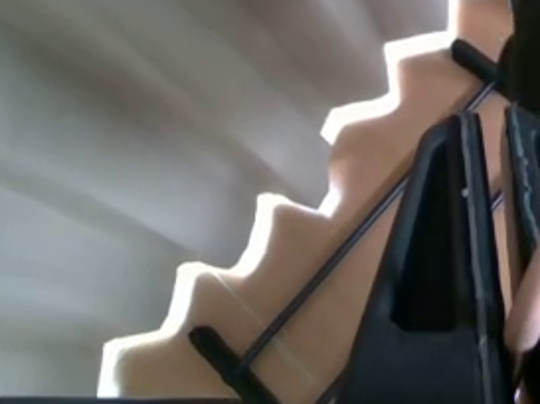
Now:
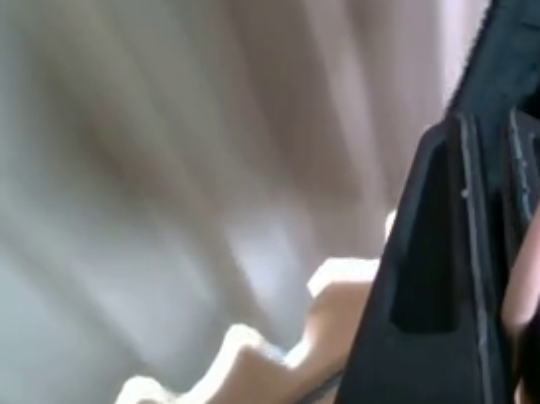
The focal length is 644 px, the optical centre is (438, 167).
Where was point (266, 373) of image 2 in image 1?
[304, 225]
